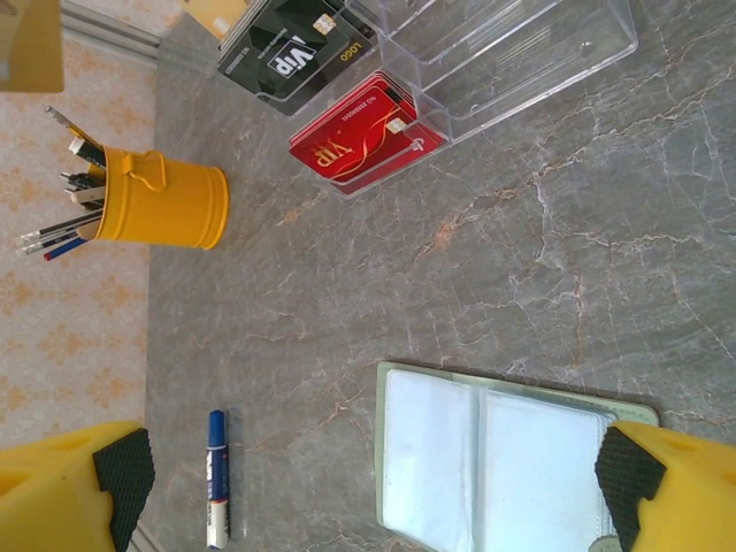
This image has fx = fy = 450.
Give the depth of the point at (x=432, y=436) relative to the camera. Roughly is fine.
252 millimeters
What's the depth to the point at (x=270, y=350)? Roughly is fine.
397 millimeters
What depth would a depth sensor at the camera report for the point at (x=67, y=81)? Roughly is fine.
655 millimeters
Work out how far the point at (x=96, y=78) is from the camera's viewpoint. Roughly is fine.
680 millimeters
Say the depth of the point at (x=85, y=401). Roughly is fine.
647 millimeters
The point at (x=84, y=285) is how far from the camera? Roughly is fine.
656 millimeters
